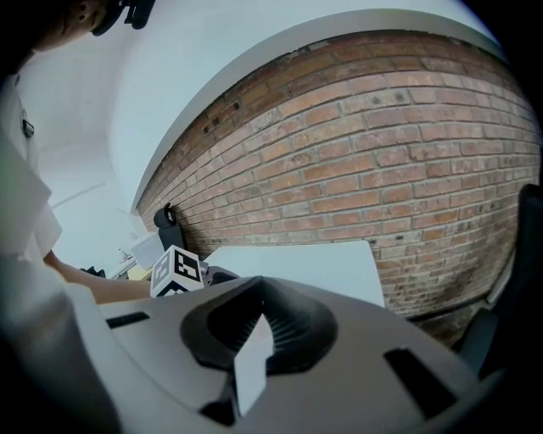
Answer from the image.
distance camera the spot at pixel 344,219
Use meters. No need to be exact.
About 0.41 m.
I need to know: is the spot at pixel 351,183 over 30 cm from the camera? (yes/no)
yes
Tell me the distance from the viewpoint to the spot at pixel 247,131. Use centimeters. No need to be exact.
Its depth is about 42 cm.
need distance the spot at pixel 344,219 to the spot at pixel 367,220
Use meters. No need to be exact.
Approximately 0.08 m.
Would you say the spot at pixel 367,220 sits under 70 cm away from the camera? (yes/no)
yes
